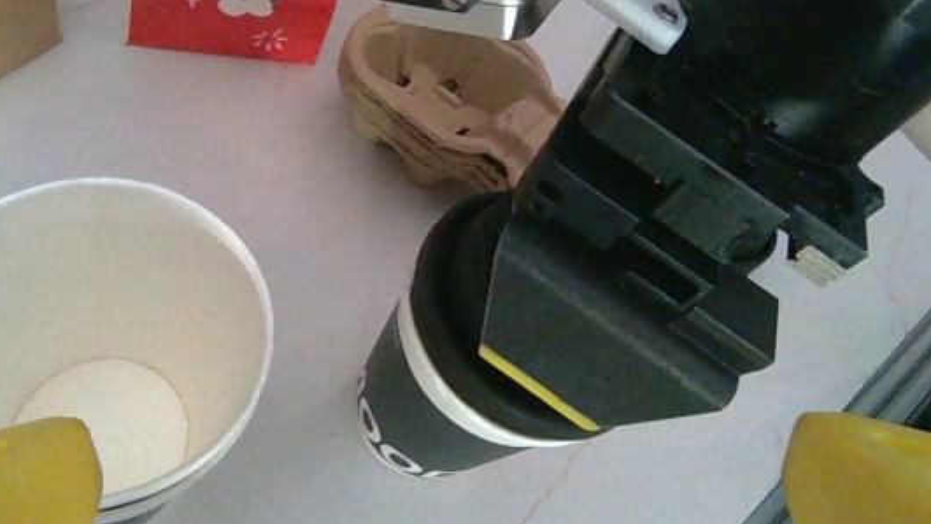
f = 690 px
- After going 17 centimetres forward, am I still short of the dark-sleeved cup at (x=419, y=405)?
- No.
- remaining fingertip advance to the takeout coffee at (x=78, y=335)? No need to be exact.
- About 5 inches along the axis.
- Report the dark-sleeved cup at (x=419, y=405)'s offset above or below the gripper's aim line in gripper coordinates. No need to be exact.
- Move the gripper 4 inches down.
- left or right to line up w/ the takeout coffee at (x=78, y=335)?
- Left!
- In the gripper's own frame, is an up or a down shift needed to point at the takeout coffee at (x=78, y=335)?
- Shift down.
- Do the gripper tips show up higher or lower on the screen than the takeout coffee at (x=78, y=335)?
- The gripper tips are lower in the image.
